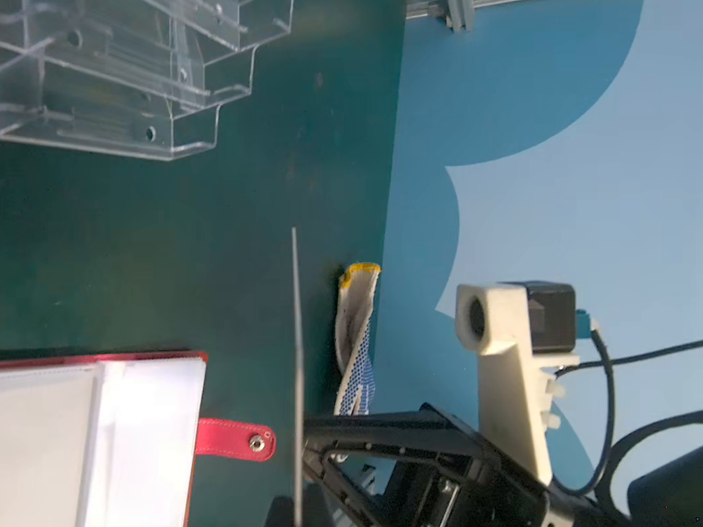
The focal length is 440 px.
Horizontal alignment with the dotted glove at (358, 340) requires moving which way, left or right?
Aligning the TCP with the dotted glove at (358, 340) requires a shift to the right.

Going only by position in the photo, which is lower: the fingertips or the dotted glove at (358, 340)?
In the photo, the fingertips appear lower than the dotted glove at (358, 340).

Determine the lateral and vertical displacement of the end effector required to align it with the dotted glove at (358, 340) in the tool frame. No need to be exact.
To center the dotted glove at (358, 340) on the tool axis, the gripper moves 3 inches to the right and 8 inches down.

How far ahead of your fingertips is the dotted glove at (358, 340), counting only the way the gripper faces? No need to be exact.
The forward offset of the dotted glove at (358, 340) from the gripper's fingertips along the gripper's axis is 12 inches.

